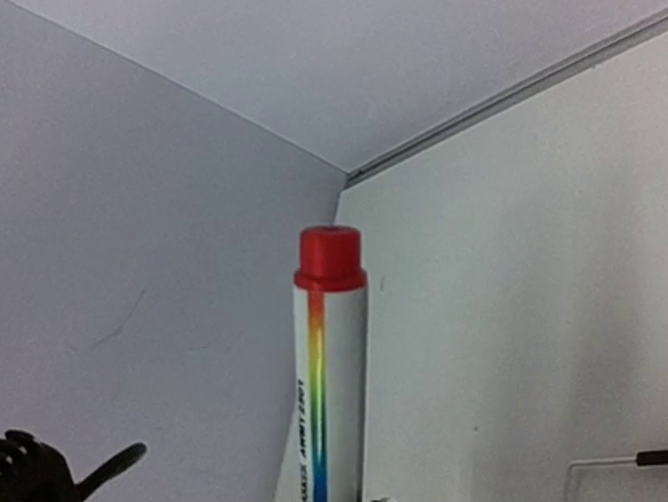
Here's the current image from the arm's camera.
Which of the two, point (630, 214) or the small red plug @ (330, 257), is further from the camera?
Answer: point (630, 214)
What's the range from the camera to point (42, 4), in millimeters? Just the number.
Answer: 664
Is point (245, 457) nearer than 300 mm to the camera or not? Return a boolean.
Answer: false
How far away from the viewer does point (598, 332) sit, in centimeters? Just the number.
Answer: 41.8
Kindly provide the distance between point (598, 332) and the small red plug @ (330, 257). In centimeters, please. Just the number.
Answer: 40.7
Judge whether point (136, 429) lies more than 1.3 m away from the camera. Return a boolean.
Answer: false
